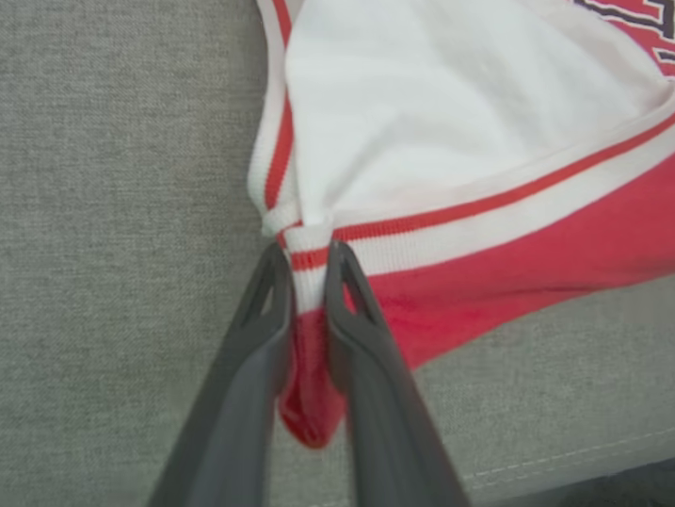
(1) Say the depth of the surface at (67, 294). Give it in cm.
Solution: Roughly 12.5 centimetres
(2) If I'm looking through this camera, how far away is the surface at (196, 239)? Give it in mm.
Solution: Roughly 138 millimetres
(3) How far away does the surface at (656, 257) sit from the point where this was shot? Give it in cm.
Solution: Roughly 18.5 centimetres
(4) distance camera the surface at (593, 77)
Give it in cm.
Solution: Roughly 17.7 centimetres
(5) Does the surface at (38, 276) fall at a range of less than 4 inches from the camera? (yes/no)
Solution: No
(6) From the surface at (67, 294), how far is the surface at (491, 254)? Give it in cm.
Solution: Roughly 13.1 centimetres
